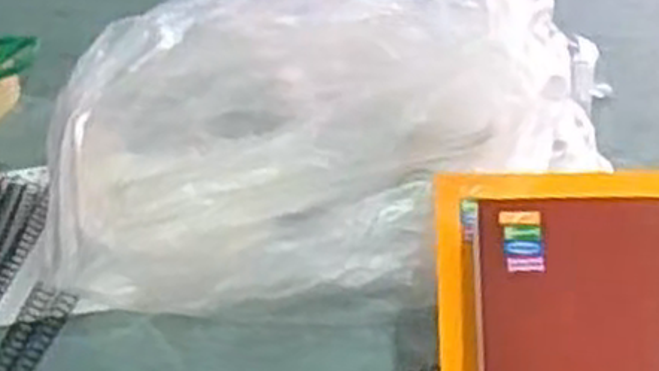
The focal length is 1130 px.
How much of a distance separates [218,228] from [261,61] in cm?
18.1

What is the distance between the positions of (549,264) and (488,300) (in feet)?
0.12

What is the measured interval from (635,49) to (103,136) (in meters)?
0.40

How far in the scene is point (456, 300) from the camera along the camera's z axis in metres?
0.53

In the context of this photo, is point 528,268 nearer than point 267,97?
Yes

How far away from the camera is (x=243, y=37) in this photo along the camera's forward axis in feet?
2.38

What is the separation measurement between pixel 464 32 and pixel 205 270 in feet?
0.80

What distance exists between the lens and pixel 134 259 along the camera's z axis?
1.973 feet

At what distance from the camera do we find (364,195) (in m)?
0.60

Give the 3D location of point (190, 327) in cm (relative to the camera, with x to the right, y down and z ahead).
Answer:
(-7.5, 7.6, 60.9)

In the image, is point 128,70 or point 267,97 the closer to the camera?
point 128,70

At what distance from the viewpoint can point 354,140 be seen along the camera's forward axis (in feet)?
1.98

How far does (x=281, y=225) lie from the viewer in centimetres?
59.7

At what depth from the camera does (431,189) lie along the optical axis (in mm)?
603

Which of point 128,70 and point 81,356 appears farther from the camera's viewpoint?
point 128,70

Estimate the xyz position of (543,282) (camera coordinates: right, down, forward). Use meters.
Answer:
(0.096, 0.043, 0.512)

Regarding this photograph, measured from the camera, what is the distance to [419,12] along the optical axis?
739 mm

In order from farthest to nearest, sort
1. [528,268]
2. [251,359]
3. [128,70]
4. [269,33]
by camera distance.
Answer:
[269,33] > [128,70] > [251,359] > [528,268]

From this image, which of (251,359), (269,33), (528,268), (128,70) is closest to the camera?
(528,268)

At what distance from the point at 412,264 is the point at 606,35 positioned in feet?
1.13

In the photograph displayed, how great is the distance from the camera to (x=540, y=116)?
62.0 centimetres

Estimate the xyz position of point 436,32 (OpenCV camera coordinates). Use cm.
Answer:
(7.0, -10.0, 73.4)

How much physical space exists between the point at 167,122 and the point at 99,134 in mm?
51
